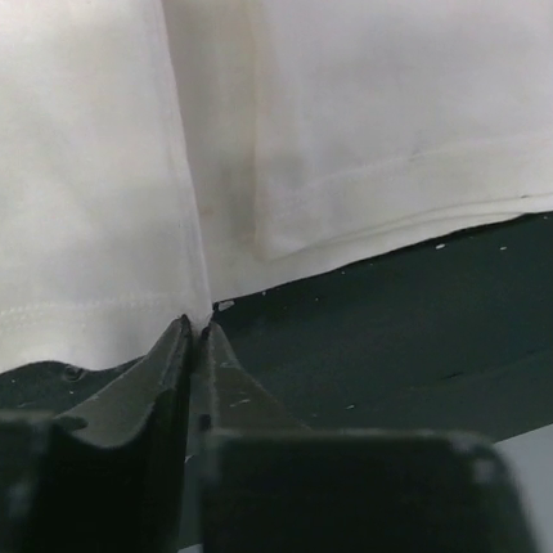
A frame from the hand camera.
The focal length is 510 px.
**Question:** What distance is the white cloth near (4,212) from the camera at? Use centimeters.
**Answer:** 13.2 cm

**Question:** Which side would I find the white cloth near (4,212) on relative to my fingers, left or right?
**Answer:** left

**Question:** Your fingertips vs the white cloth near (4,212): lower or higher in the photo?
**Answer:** lower

